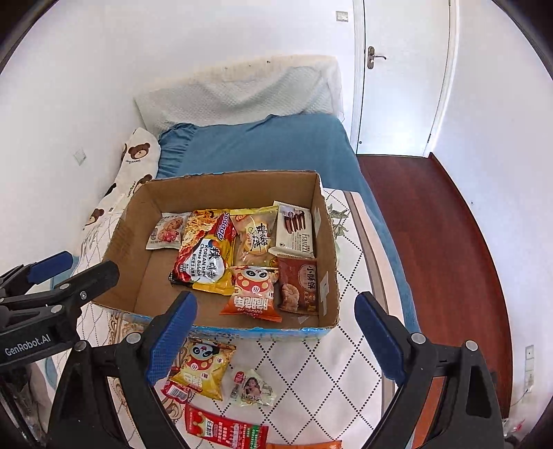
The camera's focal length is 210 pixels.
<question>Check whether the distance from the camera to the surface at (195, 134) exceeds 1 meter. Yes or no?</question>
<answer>Yes.</answer>
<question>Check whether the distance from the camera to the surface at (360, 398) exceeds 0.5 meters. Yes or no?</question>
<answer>No.</answer>
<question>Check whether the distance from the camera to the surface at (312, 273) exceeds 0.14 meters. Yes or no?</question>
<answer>Yes.</answer>
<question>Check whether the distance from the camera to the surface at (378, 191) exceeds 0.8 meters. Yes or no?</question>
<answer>Yes.</answer>
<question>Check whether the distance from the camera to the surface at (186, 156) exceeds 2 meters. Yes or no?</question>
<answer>No.</answer>
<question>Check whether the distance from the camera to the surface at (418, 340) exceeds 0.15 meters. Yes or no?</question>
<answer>No.</answer>
